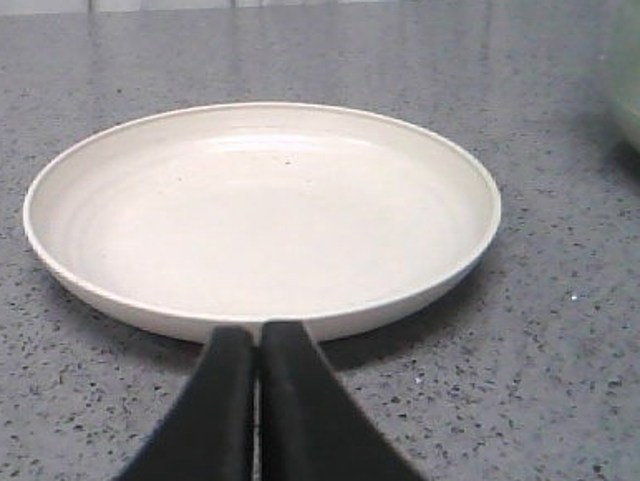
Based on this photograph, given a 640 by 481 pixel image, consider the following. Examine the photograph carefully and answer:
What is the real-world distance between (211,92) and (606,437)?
0.35 metres

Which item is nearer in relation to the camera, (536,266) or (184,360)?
(184,360)

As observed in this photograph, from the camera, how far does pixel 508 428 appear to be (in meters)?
0.26

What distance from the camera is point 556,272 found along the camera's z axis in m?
0.34

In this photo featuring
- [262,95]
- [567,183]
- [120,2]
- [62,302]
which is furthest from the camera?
[120,2]

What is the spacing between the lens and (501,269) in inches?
13.56

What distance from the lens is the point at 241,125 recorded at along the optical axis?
16.75 inches

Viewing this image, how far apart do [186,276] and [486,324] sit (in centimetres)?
11.5

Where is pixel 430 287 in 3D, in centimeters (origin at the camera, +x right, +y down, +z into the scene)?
(3.7, 1.6, 28.2)

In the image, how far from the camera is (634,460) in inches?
10.06

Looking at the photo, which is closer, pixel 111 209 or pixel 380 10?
pixel 111 209

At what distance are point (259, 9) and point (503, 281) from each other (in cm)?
46.6

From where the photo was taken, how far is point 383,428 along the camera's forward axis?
0.859 ft

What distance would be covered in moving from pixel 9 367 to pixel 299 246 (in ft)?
0.41

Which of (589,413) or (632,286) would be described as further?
(632,286)

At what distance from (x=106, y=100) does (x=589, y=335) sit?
337mm

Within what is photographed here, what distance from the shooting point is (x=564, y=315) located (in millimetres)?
317

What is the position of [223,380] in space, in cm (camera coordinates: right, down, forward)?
(-1.1, 1.6, 9.7)

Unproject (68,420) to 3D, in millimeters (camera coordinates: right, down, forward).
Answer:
(-80, 57, 261)

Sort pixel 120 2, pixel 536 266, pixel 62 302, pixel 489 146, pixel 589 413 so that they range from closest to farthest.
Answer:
pixel 589 413
pixel 62 302
pixel 536 266
pixel 489 146
pixel 120 2

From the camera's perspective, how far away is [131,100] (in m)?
0.52

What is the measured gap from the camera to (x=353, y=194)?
0.39 meters

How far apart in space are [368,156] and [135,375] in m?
0.18
